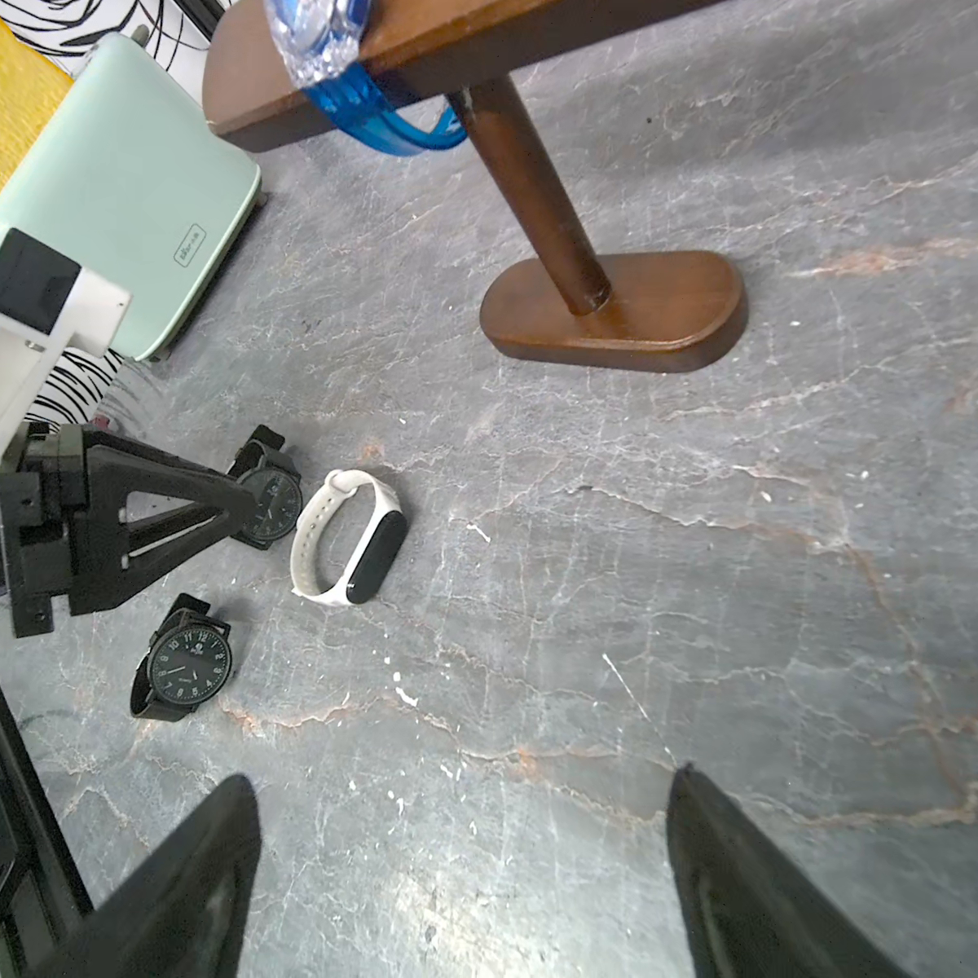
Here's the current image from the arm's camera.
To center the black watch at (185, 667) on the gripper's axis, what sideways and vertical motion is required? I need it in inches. Left 5.9 in / down 4.8 in
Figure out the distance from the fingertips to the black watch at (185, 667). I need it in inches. 9.7 in
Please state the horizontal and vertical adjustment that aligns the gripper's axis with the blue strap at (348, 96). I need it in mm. Left 35 mm / up 111 mm
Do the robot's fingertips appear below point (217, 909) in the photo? No
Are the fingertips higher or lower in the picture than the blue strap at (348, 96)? Lower
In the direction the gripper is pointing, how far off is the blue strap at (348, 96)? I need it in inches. 4.9 in
